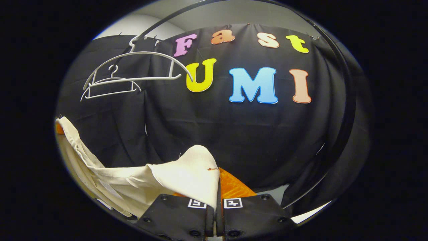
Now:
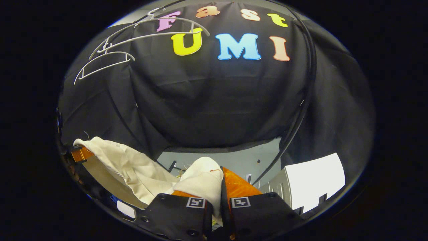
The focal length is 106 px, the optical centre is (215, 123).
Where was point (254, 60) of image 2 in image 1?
[269, 105]
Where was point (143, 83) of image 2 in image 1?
[154, 113]
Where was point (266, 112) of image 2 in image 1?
[277, 163]
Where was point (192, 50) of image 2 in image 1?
[203, 86]
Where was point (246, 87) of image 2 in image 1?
[257, 136]
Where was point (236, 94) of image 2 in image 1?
[244, 143]
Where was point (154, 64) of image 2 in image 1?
[167, 96]
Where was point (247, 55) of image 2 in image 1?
[262, 98]
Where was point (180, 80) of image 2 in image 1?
[188, 119]
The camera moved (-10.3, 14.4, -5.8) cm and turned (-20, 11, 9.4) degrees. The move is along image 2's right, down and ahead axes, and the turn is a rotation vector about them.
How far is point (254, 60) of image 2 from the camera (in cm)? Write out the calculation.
Match in image 1: (269, 105)
Lens distortion: too large to triangulate
Estimated depth ≈ 66.2 cm
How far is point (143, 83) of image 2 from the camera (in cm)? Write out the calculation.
Match in image 1: (154, 113)
Lens distortion: too large to triangulate
Estimated depth ≈ 79.7 cm
